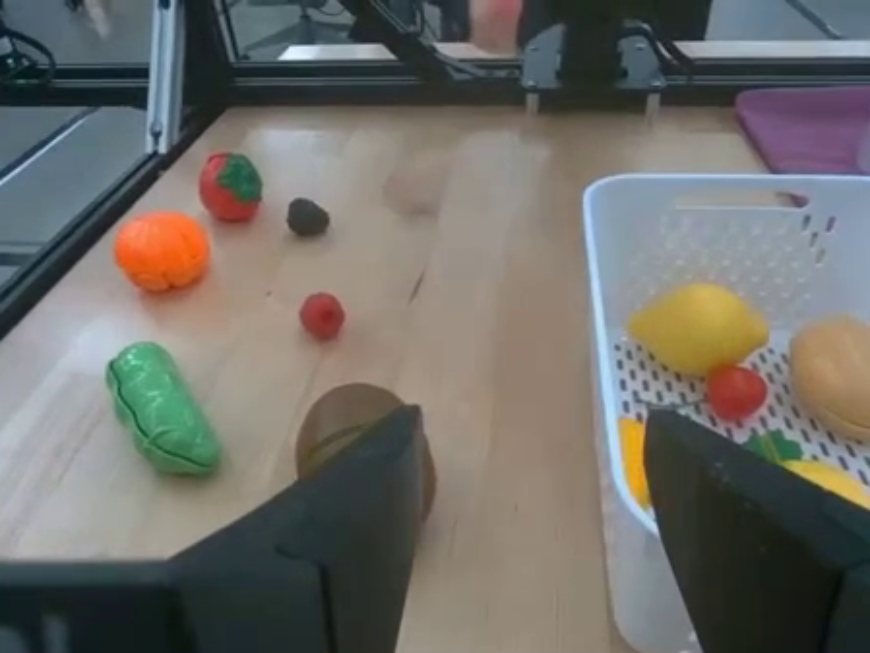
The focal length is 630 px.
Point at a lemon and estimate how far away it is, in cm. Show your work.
Location: (700, 328)
Endpoints: (665, 294), (734, 363)
Span in the image = sqrt((734 - 665)**2 + (363 - 294)**2) = 98 px
True span ~ 4.5 cm
Distance from the camera = focal length * true span / span in the image = 630 * 4.5 / 98 = 28.9 cm
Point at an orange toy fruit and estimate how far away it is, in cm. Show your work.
Location: (161, 252)
Endpoints: (161, 212), (161, 289)
Span in the image = 289 - 212 = 77 px
True span ~ 4.7 cm
Distance from the camera = focal length * true span / span in the image = 630 * 4.7 / 77 = 38.5 cm
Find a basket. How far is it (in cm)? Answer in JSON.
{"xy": [826, 245], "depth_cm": 29.8}
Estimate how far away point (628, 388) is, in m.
0.306
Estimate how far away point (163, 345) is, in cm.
34.6
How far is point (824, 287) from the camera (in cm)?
30.9
